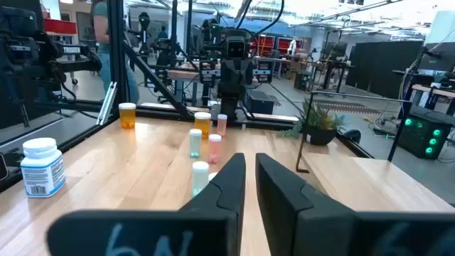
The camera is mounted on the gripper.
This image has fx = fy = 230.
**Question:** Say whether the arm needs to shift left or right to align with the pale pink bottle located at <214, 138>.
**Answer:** left

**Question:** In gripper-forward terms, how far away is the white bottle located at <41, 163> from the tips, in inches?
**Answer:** 7.9

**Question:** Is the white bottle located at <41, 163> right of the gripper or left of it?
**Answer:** left

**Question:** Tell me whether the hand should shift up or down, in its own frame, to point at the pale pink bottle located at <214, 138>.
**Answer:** down

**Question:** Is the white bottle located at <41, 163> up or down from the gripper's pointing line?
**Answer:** down

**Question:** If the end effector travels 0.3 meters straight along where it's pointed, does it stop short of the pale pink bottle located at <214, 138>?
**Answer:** yes

